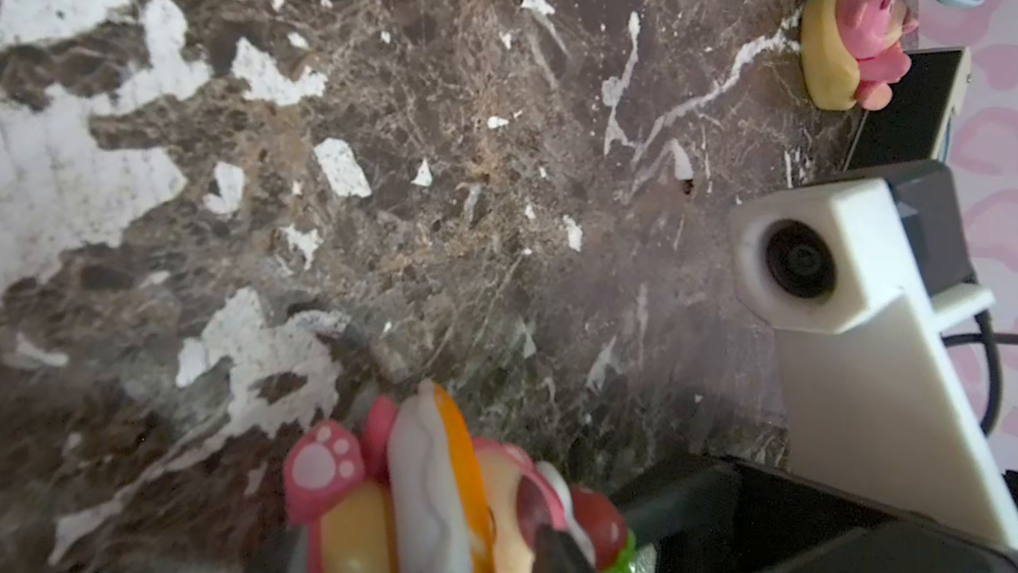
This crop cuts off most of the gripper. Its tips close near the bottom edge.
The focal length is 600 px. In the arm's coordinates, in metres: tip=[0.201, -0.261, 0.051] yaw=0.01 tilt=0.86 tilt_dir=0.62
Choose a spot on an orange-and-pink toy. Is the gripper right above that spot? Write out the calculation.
Orange-and-pink toy: pixel (416, 506)
Spot straight below the gripper: (424, 563)
Gap right in the image ~ 0.001 m
Gap up in the image ~ 0.007 m
Image right, in the arm's axes = (cos(yaw), sin(yaw)) = (cos(0.01), sin(0.01)) = (1.000, 0.010)
Image up, in the arm's axes = (-sin(yaw), cos(yaw)) = (-0.010, 1.000)
Move = gap right * image right + gap up * image up = 0.001 * (1.000, 0.010) + 0.007 * (-0.010, 1.000) = (0.001, 0.007) m
New position = tip + move = (0.201, -0.261) + (0.001, 0.007) = (0.202, -0.254) m
Length of the move = sqrt(0.001**2 + 0.007**2) = 0.007 m
Lined up (within 0.02 m)? 0.007 < 0.02, so yes
